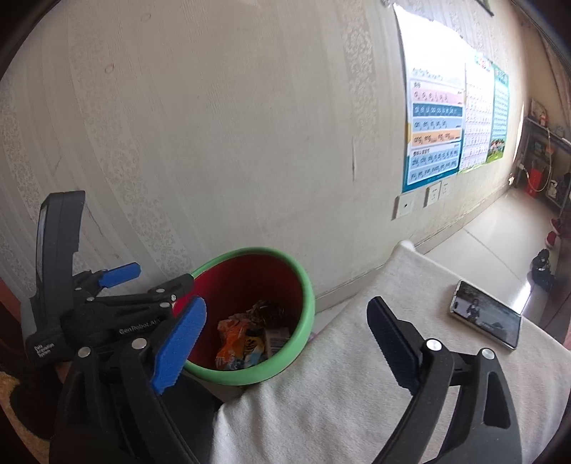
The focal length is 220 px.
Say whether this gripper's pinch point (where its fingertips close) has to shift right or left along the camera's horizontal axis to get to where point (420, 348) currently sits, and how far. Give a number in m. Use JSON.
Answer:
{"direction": "right", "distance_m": 0.052}

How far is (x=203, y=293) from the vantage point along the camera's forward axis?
0.410 metres

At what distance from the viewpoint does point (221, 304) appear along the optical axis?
0.452 metres

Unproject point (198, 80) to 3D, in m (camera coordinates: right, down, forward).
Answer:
(-0.149, -0.273, 0.279)

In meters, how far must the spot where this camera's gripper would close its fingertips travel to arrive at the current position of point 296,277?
0.211

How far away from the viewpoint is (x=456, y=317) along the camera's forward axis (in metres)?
0.243

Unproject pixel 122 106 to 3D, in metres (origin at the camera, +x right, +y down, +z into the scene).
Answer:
(-0.283, -0.232, 0.246)

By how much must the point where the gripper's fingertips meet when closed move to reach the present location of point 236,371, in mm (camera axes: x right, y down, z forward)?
(-61, 123, 100)

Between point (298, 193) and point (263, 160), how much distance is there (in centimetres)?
11.6

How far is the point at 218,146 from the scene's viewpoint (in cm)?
36.6

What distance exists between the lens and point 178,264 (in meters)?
0.477

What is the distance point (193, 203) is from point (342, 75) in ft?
1.355

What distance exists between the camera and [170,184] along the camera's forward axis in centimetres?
37.0

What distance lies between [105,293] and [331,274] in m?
0.698

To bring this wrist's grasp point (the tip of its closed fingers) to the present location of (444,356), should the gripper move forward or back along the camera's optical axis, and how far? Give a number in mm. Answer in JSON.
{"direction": "back", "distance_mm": 71}

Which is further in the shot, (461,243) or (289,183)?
(461,243)

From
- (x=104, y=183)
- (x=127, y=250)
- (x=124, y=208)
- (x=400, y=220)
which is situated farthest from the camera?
(x=400, y=220)

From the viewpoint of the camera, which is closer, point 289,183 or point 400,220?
point 289,183

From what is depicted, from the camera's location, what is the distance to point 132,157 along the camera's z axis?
1.012ft

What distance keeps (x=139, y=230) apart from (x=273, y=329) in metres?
0.357

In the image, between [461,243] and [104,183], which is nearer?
[104,183]

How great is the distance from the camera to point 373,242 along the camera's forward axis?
2.288 ft

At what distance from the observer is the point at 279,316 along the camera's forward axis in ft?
1.523

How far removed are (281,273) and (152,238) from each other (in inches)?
11.43

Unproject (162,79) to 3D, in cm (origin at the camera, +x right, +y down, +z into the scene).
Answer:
(-20.9, -27.3, 25.1)

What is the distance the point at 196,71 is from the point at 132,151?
182 millimetres

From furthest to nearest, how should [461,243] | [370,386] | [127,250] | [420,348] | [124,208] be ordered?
[461,243] > [127,250] > [124,208] > [370,386] > [420,348]
